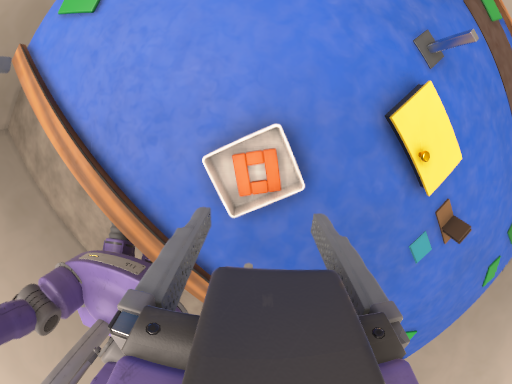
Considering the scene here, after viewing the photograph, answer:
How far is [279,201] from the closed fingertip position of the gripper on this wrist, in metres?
0.21

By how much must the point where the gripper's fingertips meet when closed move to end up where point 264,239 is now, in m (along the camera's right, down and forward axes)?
(0.012, 0.068, 0.233)

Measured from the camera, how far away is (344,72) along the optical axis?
0.990 ft

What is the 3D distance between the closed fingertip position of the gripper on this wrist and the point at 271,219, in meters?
0.22

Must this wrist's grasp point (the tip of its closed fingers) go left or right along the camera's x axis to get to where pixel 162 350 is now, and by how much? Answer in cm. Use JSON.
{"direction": "left", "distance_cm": 2.9}

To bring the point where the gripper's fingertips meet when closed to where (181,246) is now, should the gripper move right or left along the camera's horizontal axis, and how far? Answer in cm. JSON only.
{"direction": "left", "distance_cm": 4.5}

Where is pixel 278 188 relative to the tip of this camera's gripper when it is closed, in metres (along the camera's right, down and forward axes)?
(0.033, -0.028, 0.184)

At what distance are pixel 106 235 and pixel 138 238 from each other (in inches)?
49.46

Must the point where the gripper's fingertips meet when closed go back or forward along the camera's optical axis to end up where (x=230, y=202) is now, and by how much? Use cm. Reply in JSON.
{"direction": "forward", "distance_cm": 19.7}

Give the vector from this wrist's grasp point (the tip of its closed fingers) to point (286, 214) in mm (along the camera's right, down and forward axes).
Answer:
(51, 18, 216)

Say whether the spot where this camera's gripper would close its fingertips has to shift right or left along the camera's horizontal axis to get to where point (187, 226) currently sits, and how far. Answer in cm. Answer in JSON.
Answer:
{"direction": "left", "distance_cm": 4.8}

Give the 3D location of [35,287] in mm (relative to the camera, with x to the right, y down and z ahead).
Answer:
(-610, 264, 315)

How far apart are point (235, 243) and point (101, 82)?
16.70 inches

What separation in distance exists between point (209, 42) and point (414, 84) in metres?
0.39

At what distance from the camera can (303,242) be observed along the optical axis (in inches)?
15.82

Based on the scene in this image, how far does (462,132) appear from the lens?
0.32 m

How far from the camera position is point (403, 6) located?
0.24 metres

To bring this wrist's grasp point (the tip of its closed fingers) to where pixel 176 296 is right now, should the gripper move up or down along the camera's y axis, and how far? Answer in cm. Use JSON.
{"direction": "down", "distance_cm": 2.7}

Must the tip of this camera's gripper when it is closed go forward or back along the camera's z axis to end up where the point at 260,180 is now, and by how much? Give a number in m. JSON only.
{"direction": "forward", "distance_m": 0.185}

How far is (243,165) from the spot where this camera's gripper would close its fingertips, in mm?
186
